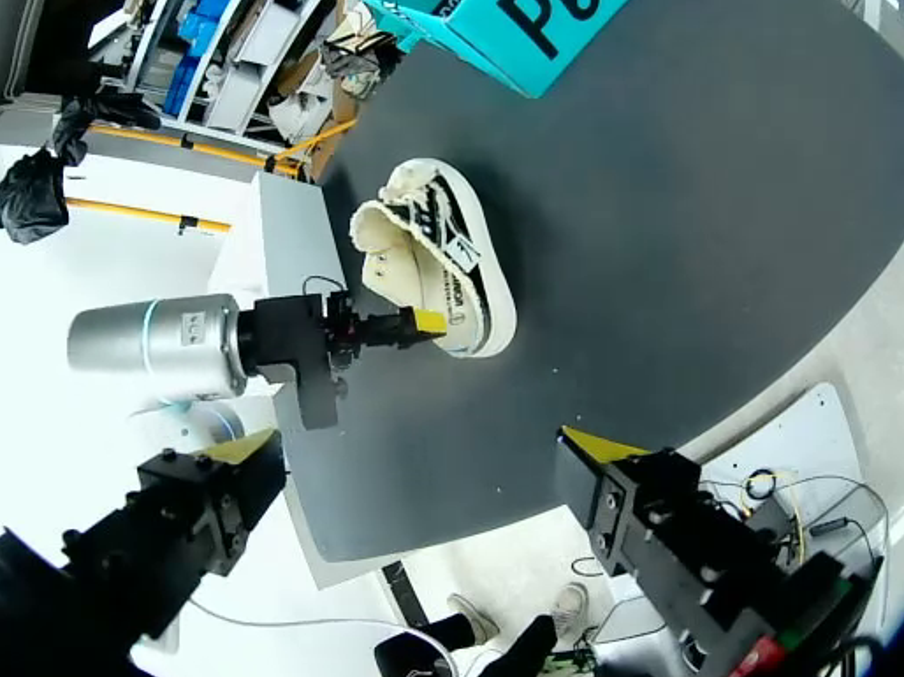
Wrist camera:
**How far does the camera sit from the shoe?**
347 millimeters

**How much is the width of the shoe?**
137 millimeters

